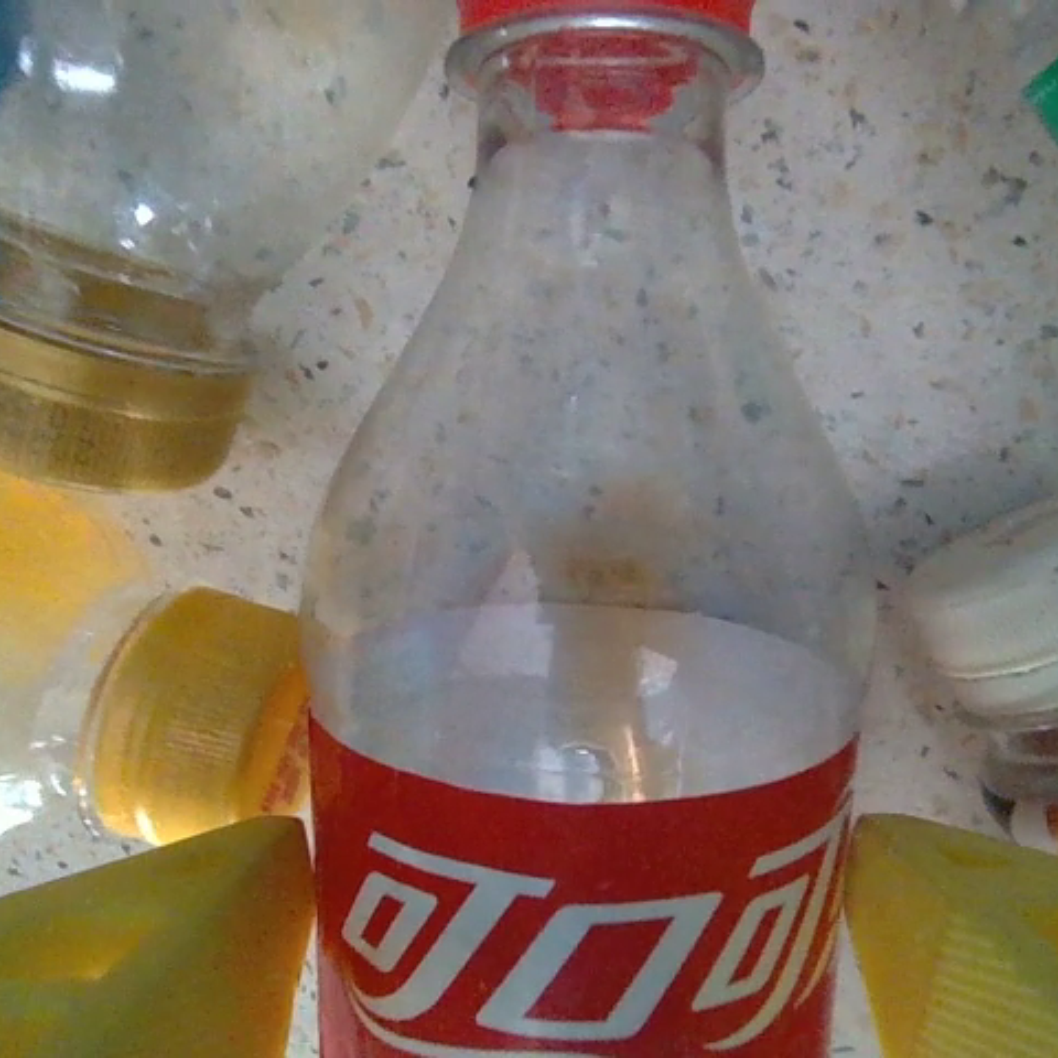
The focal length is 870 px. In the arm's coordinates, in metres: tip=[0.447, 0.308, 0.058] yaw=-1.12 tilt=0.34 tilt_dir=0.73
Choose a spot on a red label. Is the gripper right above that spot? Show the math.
Red label: pixel (490, 924)
Going straight down, the gripper lands at: (578, 858)
Offset right in the image ≈ -0.005 m
Offset up in the image ≈ 0.007 m, ignoring height (the point only appears below the landing spot because of the viewpoint)
Image right, in the arm's axes = (cos(yaw), sin(yaw)) = (cos(-1.12), sin(-1.12)) = (0.436, -0.900)
Image up, in the arm's axes = (-sin(yaw), cos(yaw)) = (0.900, 0.436)
Move = offset right × image right + offset up × image up = -0.005 × (0.436, -0.900) + 0.007 × (0.900, 0.436) = (0.004, 0.008) m
Goal = tip + move = (0.447, 0.308) + (0.004, 0.008) = (0.451, 0.316) m
Distance to move = √(0.004² + 0.008²) = 0.009 m
Lined up (within 0.02 m)? 0.009 < 0.02, so yes
